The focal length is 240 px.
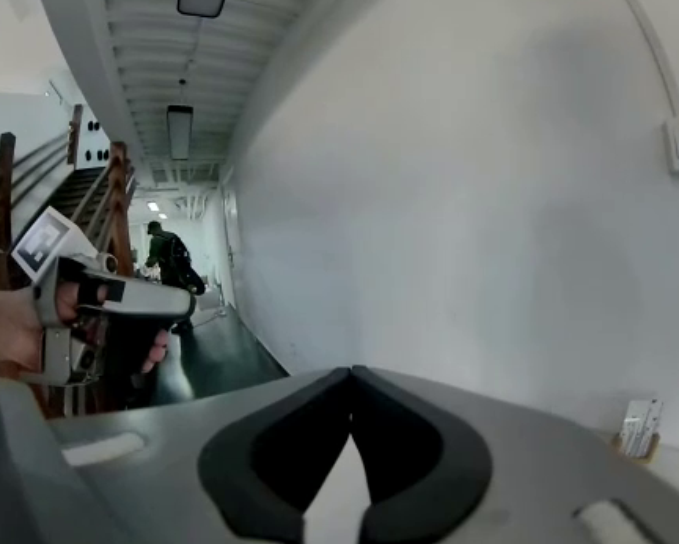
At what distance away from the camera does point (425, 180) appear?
23.84 inches

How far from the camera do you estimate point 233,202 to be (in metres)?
2.882

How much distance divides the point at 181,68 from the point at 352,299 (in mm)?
2163

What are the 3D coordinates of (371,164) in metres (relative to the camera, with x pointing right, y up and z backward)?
(0.110, 0.372, -0.764)

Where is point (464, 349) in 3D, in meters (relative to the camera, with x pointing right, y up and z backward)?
(0.340, -0.220, -0.597)

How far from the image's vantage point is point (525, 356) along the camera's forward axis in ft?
1.490

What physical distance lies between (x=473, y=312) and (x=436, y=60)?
2.270ft

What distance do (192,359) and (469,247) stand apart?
3144 mm

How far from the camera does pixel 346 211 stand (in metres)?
0.934

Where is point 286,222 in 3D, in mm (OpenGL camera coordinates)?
(-336, 311, -1469)

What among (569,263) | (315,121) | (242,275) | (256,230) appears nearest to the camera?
(569,263)

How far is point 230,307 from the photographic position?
4.754 meters

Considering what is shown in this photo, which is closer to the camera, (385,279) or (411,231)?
(411,231)

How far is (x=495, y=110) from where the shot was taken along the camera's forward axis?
401mm

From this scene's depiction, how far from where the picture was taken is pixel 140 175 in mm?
3286

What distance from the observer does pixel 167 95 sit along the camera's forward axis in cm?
158.6

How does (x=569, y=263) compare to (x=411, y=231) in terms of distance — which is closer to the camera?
(x=569, y=263)

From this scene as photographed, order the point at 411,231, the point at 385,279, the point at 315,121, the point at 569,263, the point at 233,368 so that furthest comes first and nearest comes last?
1. the point at 233,368
2. the point at 315,121
3. the point at 385,279
4. the point at 411,231
5. the point at 569,263

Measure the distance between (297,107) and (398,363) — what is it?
4.455 ft

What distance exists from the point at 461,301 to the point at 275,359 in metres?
2.184

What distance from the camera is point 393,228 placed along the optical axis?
2.432 ft

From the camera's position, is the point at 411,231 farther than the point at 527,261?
Yes

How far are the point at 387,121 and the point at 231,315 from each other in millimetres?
4412
